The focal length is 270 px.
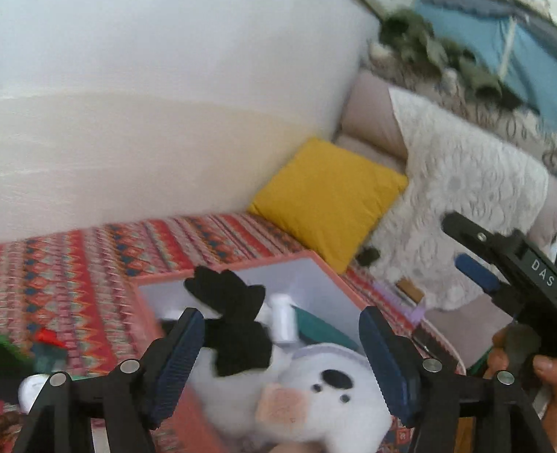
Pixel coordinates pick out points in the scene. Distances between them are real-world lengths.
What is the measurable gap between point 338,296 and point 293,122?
0.574m

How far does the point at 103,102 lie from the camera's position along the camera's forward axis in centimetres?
43.8

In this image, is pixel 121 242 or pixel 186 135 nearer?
pixel 121 242

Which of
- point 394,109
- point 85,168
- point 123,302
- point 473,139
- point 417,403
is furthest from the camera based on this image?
point 394,109

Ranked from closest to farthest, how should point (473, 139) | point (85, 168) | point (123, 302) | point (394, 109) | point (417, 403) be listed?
1. point (417, 403)
2. point (123, 302)
3. point (85, 168)
4. point (473, 139)
5. point (394, 109)

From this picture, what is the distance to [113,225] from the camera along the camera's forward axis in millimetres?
556

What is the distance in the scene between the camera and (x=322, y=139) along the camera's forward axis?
910mm

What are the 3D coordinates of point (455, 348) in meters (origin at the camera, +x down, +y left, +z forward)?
(0.361, -0.530, 0.629)

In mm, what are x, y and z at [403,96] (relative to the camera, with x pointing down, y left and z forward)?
(-407, -384, 714)

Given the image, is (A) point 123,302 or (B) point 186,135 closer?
(A) point 123,302

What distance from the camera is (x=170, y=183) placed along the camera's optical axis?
662 millimetres

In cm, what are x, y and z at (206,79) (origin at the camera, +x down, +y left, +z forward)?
(-34.9, 17.3, 56.5)

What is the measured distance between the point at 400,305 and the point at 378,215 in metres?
0.270

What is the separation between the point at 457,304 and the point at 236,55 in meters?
0.886

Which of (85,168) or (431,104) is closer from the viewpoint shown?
(85,168)

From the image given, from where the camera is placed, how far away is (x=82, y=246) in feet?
1.508

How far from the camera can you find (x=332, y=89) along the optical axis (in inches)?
32.98

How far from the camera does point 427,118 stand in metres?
0.664

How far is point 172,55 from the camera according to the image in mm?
479

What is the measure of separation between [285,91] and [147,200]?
49.3cm

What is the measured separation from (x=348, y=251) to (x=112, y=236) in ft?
2.040

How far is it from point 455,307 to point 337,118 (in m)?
0.749

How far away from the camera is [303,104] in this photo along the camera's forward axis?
799 millimetres
